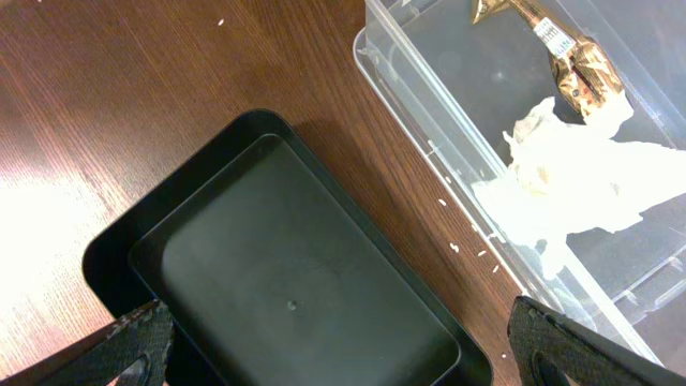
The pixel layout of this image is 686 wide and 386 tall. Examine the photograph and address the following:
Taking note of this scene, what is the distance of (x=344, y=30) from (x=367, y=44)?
0.036 m

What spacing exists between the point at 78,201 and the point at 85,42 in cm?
14.2

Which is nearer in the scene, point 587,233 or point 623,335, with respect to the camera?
point 623,335

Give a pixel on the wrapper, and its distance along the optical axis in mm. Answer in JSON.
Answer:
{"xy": [557, 54], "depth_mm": 264}

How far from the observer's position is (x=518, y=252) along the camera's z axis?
281 mm

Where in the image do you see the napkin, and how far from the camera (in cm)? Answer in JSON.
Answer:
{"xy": [584, 188], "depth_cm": 26.5}

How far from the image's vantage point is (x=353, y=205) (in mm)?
277

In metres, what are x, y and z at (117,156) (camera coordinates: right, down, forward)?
(-0.198, -0.034, 0.301)

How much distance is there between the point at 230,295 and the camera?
29.3 centimetres

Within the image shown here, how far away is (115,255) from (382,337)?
229 millimetres

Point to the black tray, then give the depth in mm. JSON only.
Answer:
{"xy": [289, 290], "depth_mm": 292}

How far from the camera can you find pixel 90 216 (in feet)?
0.977

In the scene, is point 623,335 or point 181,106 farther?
point 181,106

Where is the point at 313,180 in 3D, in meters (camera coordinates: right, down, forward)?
(-0.026, -0.012, 0.298)

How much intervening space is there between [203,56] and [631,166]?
0.369 m

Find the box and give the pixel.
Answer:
(430, 128)

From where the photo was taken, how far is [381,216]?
296 mm

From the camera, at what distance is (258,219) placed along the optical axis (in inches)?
11.67

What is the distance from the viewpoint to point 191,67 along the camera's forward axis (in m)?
0.306

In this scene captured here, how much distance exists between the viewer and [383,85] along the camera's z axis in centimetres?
30.3

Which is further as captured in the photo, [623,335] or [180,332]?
[180,332]
